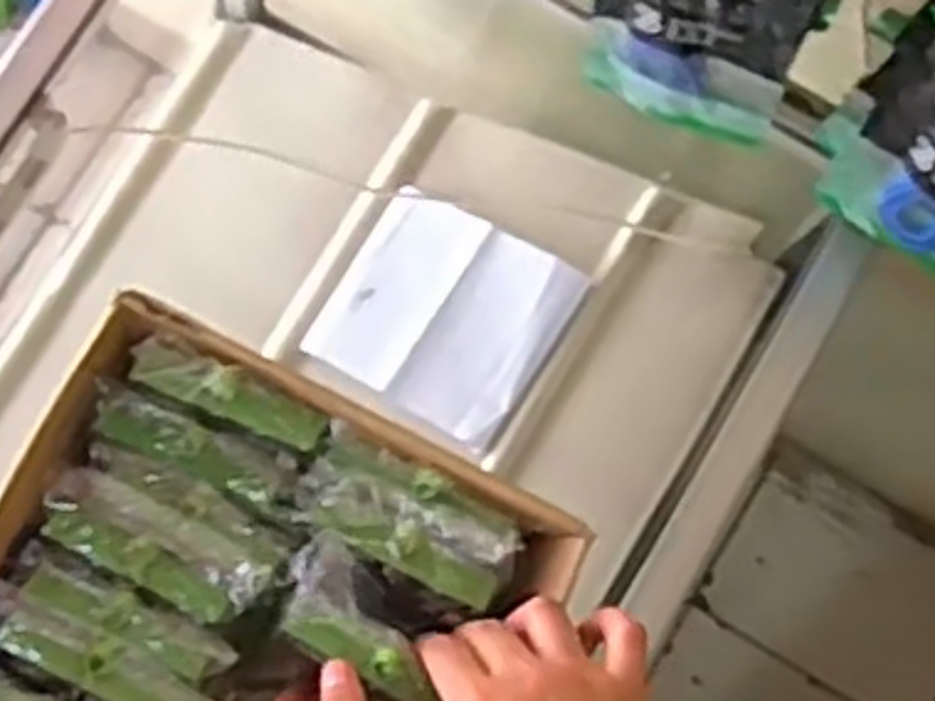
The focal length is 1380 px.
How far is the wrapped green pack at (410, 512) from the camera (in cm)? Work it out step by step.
Edge pixels: (310, 465), (510, 575)
Physical size ≈ 9.9 cm
Apparent size = sqrt((510 - 310)^2 + (575 - 465)^2) = 228 px
Depth = focal length * physical size / apparent size = 1380 * 9.9 / 228 = 59.9 cm
